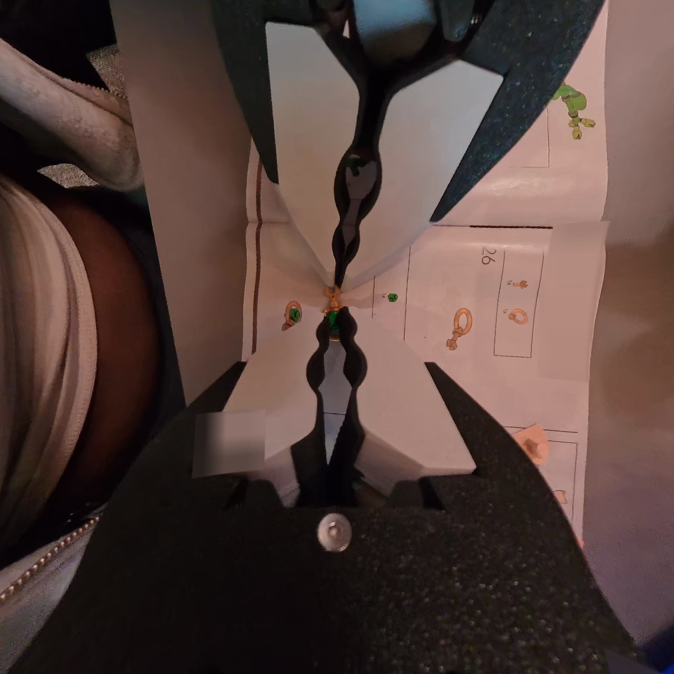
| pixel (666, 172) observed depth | 13.7 cm |
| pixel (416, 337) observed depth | 14.7 cm |
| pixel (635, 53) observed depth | 13.8 cm |
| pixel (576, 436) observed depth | 14.0 cm |
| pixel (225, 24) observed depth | 7.4 cm |
